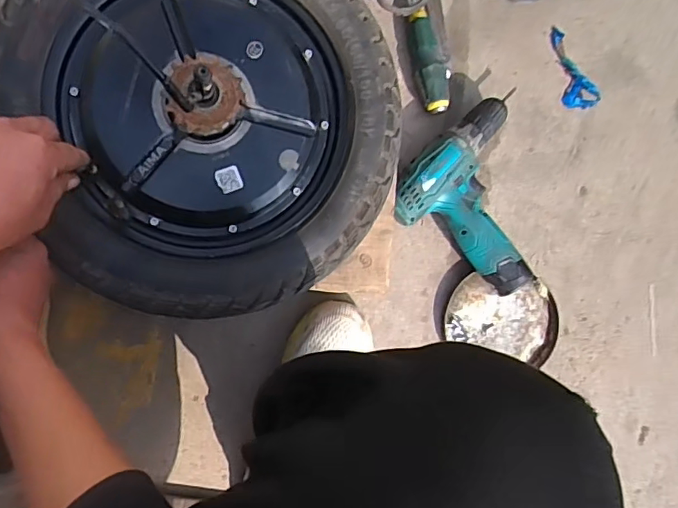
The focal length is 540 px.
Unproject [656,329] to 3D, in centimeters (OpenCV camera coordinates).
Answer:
(39.9, 9.6, 70.0)

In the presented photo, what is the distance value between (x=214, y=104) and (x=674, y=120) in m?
0.590

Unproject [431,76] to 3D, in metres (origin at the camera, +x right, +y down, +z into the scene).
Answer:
(0.107, -0.206, 0.630)

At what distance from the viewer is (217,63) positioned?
44.2cm

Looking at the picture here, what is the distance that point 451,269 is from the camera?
0.665 metres

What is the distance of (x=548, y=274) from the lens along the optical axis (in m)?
0.688

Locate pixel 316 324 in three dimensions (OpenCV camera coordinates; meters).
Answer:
(-0.026, 0.078, 0.593)

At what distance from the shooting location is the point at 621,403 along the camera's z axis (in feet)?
2.305

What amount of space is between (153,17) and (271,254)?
0.231m

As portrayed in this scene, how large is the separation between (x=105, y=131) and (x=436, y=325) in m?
0.429

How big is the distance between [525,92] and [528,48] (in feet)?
0.178

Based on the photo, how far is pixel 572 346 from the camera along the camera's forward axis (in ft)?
2.267

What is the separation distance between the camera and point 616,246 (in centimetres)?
69.4

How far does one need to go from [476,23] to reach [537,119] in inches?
5.49

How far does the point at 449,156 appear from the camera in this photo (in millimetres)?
613

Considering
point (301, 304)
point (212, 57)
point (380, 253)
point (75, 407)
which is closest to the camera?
point (75, 407)

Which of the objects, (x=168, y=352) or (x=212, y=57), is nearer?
(x=212, y=57)

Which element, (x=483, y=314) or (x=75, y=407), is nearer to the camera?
(x=75, y=407)

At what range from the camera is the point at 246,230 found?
48.7 centimetres

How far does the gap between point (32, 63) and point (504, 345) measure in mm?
584

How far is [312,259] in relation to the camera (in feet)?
1.606

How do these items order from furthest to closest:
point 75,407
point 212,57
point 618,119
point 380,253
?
1. point 618,119
2. point 380,253
3. point 212,57
4. point 75,407
